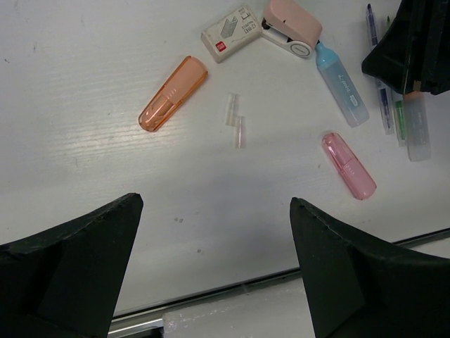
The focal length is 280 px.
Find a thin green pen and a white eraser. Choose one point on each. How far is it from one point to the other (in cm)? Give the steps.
Thin green pen: pixel (401, 127), depth: about 31.7 cm
White eraser: pixel (240, 27), depth: about 26.7 cm
Gap in the image plane: about 20.9 cm
Depth gap = 31.7 - 26.7 = 5.0 cm
Distance = sqrt(gap in the image plane^2 + depth gap^2) = sqrt(20.9^2 + 5.0^2) = 21.5 cm
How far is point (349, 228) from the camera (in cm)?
9.7
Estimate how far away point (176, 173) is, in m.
0.284
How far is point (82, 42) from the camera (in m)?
0.259
